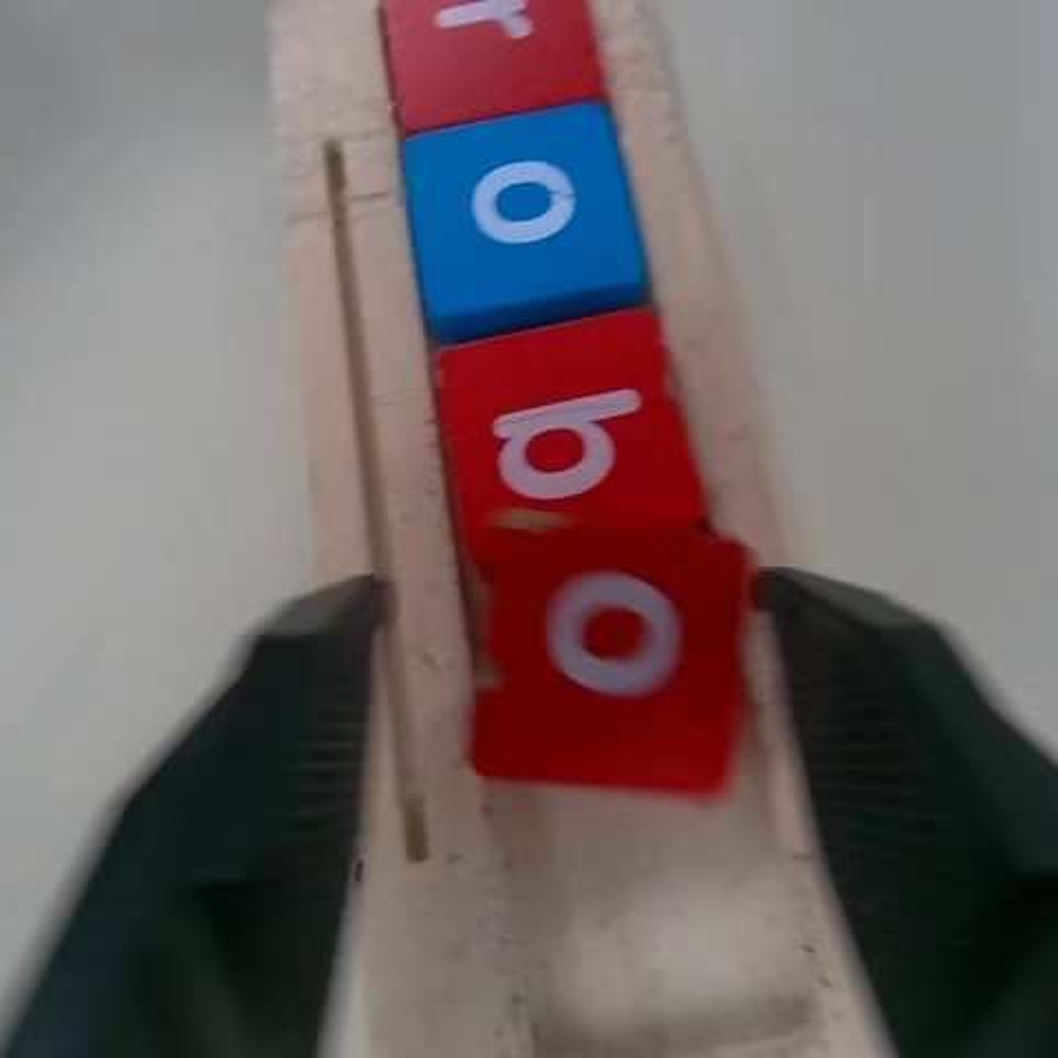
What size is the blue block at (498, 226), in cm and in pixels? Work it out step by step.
Physical size ≈ 3.2 cm
Opposite edges: (415, 244), (628, 199)
Size in the image = sqrt((628 - 415)^2 + (244 - 199)^2) = 218 px
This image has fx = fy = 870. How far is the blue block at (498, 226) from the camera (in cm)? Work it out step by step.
Distance from the camera = focal length * physical size / size in the image = 870 * 3.2 / 218 = 12.8 cm
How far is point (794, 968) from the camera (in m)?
0.103
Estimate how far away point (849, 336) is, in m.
0.122
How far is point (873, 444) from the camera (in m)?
0.118
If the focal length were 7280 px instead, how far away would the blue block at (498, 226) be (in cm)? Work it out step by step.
Distance from the camera = focal length * physical size / size in the image = 7280 * 3.2 / 218 = 106.9 cm
